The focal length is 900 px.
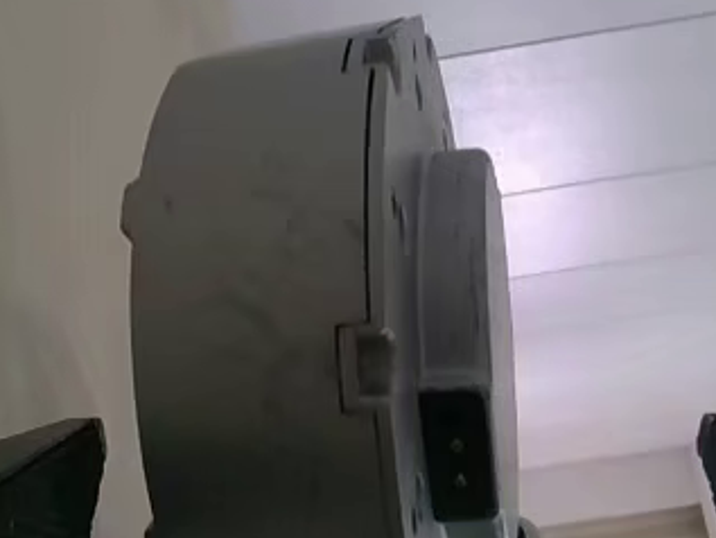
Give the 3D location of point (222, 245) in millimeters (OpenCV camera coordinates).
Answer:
(-14, -2, 93)

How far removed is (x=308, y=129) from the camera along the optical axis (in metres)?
0.098

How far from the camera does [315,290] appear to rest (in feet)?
0.293

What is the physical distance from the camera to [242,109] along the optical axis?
102mm

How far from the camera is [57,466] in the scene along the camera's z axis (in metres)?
0.084

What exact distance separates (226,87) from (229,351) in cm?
3.3

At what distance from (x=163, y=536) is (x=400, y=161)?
0.163 ft

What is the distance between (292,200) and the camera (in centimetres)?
9.3

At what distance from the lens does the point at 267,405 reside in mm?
89

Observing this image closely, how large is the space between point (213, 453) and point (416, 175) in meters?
0.042

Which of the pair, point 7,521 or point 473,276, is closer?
point 7,521

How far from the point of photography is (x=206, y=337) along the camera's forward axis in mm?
91

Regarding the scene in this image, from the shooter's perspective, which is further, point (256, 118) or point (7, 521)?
point (256, 118)

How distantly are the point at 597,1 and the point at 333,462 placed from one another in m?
0.713

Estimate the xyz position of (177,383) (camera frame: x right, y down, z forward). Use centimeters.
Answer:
(-1.9, 1.2, 9.1)

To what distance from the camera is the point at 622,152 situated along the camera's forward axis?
86.8 cm

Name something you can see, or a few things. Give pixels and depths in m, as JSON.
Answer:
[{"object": "narrower raised disc", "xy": [470, 367], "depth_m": 0.098}]
